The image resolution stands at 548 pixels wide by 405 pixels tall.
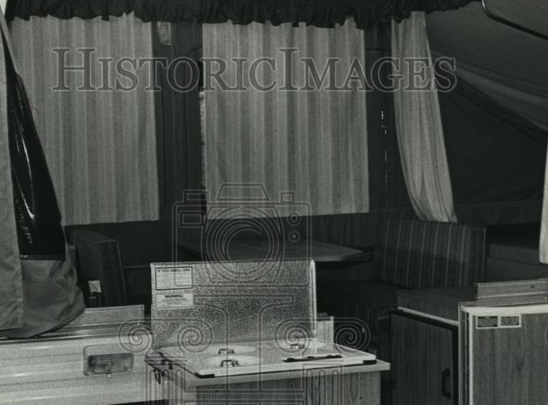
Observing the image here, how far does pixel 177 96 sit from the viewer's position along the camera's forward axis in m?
6.10

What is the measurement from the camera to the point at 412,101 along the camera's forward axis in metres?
6.00

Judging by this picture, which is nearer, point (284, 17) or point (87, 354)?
point (87, 354)

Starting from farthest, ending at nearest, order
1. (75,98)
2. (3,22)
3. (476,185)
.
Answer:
1. (476,185)
2. (75,98)
3. (3,22)

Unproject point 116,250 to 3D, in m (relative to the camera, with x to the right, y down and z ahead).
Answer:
(-0.69, 0.21, 4.04)

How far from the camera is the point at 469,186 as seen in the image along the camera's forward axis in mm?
7062

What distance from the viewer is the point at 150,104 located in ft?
19.6

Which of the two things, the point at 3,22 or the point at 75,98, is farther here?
the point at 75,98

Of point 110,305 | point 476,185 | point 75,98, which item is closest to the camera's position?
point 110,305

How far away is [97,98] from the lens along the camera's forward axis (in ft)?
19.3

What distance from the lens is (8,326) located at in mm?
3189

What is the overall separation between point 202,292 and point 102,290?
543 mm

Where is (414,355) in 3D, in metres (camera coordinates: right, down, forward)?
(0.66, 0.72, 4.38)

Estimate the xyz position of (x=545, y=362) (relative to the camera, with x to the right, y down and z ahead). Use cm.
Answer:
(114, 67, 394)

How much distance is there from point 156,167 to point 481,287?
108 inches

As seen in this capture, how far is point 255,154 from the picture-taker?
20.4ft

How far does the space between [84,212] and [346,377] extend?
286 centimetres

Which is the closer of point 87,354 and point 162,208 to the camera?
point 87,354

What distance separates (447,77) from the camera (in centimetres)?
623

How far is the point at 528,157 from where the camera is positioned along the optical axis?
7139mm

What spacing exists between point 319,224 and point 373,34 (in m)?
1.34

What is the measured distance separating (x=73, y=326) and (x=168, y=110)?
2875 millimetres

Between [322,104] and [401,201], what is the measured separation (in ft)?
3.02
